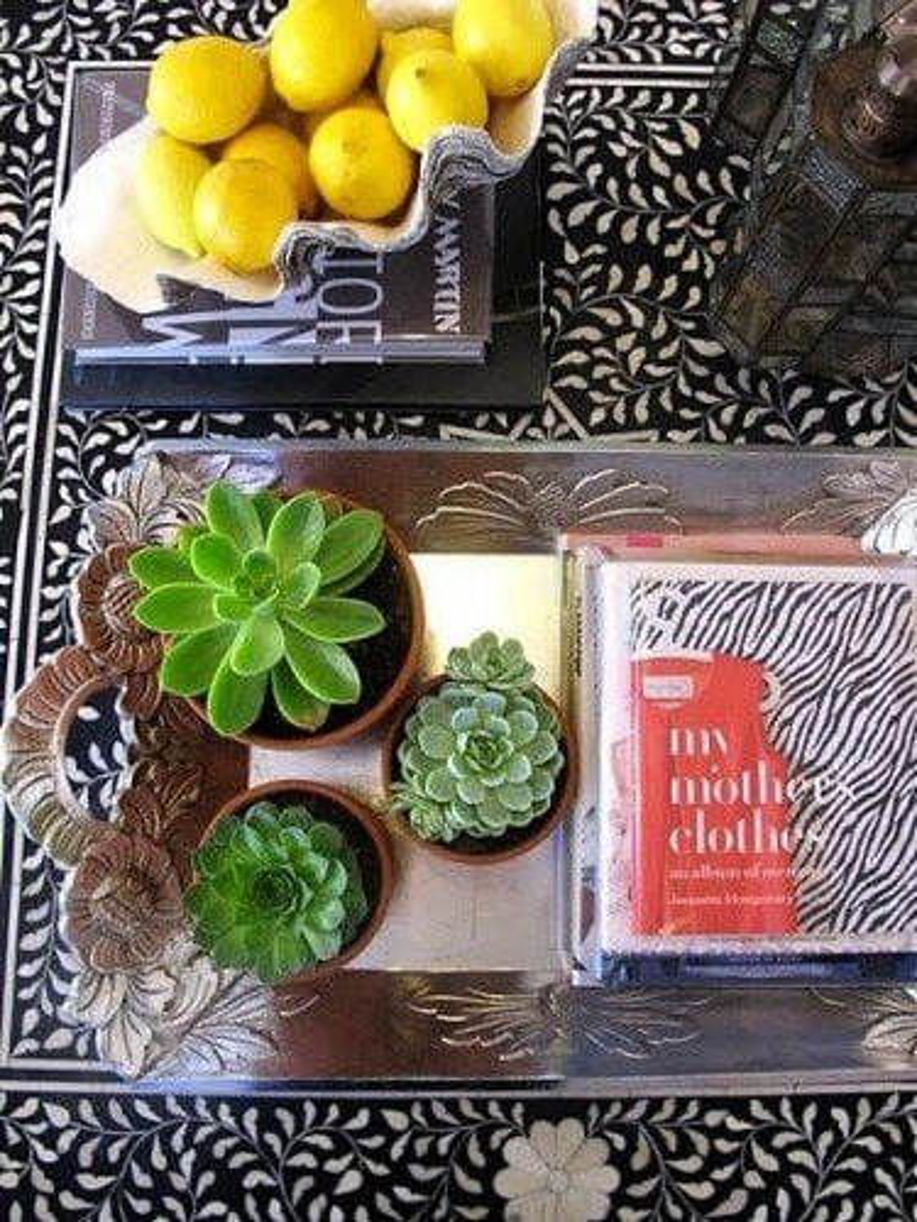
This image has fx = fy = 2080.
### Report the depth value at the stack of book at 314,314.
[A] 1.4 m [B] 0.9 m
[A] 1.4 m

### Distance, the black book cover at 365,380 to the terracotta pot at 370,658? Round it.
0.2 m

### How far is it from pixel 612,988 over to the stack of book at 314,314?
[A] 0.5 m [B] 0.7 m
[A] 0.5 m

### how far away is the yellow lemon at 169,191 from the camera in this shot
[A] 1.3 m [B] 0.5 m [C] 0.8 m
[A] 1.3 m

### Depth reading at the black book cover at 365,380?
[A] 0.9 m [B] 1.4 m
[B] 1.4 m

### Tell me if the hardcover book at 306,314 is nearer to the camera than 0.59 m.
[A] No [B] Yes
[A] No

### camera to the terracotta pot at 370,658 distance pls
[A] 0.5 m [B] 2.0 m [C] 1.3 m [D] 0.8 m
[C] 1.3 m

